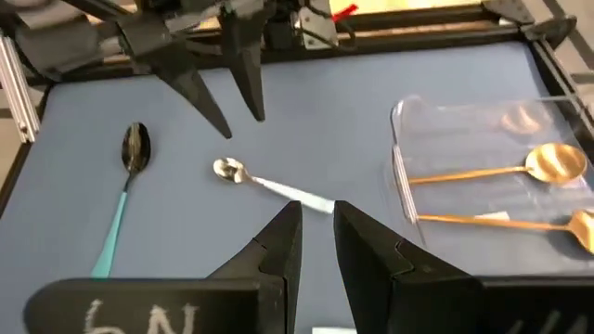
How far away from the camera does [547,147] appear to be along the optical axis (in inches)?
13.85

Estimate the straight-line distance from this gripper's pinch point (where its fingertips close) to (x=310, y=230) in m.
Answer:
0.237

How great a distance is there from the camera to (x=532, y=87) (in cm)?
41.1

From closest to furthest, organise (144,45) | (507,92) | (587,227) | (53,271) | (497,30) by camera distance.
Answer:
(144,45)
(587,227)
(53,271)
(507,92)
(497,30)

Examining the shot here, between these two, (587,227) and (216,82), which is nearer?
(587,227)

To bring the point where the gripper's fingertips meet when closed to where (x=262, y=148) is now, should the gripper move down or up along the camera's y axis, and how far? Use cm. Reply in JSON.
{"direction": "up", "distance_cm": 3.9}

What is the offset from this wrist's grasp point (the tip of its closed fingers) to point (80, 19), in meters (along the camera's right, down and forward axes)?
(-0.118, -0.091, 0.041)

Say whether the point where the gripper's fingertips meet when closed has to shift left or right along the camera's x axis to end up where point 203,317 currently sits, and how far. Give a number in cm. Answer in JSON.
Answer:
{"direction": "left", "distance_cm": 2.1}

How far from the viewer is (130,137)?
38.6 centimetres

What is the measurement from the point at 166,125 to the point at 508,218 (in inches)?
17.31

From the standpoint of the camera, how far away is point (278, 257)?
65mm

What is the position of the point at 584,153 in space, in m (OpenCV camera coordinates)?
(0.350, -0.013, 0.361)

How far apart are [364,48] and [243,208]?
298mm

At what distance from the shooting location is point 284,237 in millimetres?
75

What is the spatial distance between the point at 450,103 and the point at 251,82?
31.2cm

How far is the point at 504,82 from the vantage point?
419 mm

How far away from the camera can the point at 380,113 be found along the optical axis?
0.409 metres

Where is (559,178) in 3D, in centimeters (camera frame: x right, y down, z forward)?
(29.4, 1.6, 33.2)

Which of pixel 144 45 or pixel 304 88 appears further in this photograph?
pixel 304 88

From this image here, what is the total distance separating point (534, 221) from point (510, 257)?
5.2 cm

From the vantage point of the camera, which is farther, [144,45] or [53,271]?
[53,271]

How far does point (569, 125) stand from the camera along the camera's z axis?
38.0cm

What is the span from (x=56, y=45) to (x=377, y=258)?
0.174 metres

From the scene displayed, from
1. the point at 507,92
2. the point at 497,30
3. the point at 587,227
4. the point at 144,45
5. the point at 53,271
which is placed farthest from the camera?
the point at 497,30

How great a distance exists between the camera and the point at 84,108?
0.448 metres

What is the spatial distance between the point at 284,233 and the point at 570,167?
40.1cm

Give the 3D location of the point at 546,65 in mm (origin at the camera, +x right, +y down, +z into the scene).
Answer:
(351, -138, 417)
